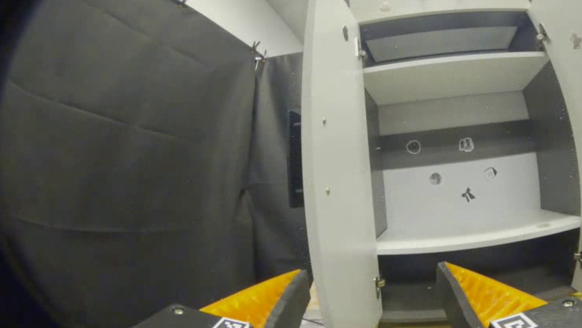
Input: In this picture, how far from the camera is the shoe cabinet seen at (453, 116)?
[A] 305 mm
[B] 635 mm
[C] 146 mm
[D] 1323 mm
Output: [B] 635 mm
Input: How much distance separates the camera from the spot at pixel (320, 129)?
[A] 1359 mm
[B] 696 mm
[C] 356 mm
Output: [C] 356 mm
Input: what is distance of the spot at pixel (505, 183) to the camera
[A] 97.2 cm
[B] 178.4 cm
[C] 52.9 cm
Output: [C] 52.9 cm
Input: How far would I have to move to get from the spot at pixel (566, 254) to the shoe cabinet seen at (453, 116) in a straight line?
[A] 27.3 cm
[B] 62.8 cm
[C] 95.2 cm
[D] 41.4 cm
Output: [B] 62.8 cm
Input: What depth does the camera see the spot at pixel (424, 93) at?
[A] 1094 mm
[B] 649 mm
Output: [B] 649 mm
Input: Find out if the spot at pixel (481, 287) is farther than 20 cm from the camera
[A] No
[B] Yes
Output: [A] No
